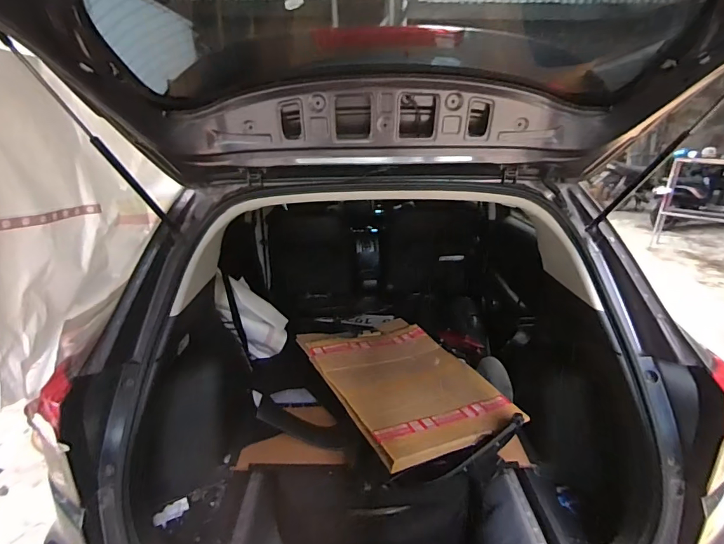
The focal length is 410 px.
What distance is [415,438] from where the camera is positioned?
1138mm

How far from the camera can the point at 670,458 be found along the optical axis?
0.91 metres

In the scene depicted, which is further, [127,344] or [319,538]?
[319,538]

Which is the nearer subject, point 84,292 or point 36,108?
point 36,108

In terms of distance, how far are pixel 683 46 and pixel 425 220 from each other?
183.8 centimetres

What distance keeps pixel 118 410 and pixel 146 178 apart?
56.8 cm

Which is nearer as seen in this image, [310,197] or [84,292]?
[84,292]

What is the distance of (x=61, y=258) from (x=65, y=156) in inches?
8.09

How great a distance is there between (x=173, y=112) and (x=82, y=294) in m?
0.49

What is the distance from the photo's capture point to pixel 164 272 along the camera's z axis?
1098 millimetres

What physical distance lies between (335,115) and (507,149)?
429 mm

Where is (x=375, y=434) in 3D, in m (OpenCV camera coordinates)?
(0.038, 0.446, 1.128)

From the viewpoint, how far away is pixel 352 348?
5.151 ft

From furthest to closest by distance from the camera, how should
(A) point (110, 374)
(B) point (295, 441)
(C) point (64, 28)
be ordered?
(B) point (295, 441) → (A) point (110, 374) → (C) point (64, 28)

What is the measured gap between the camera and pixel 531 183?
1.19 meters

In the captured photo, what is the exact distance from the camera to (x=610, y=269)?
106.1cm

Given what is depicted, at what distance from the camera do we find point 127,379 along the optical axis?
3.188 feet

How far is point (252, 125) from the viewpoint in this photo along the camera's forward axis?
1.00 meters

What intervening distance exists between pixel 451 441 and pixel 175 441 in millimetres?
841

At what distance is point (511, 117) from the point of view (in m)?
1.02

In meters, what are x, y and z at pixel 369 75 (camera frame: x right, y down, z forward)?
(0.021, -0.518, 1.082)

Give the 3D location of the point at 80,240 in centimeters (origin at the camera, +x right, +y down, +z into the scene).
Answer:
(-61.4, -6.9, 89.6)

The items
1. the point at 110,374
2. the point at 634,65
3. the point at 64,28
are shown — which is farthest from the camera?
the point at 110,374
